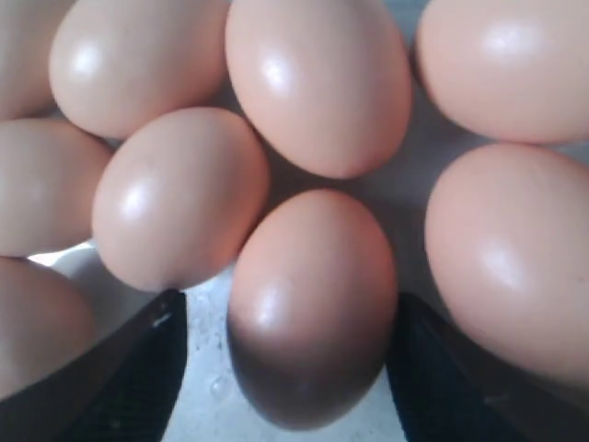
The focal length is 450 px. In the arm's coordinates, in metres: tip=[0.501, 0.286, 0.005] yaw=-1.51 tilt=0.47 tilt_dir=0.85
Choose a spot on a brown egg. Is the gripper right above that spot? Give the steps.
Brown egg: pixel (319, 74)
Going straight down, the gripper lands at: (290, 322)
Offset right in the image ≈ 0.012 m
Offset up in the image ≈ 0.060 m
Image right, in the arm's axes = (cos(yaw), sin(yaw)) = (cos(-1.51), sin(-1.51)) = (0.061, -0.998)
Image up, in the arm's axes = (-sin(yaw), cos(yaw)) = (0.998, 0.061)
Move = offset right × image right + offset up × image up = 0.012 × (0.061, -0.998) + 0.060 × (0.998, 0.061) = (0.061, -0.008) m
Goal = tip + move = (0.501, 0.286) + (0.061, -0.008) = (0.562, 0.278) m
Length of the move = √(0.061² + (-0.008)²) = 0.062 m
Lined up (within 0.02 m)? 0.062 ≥ 0.02, so no
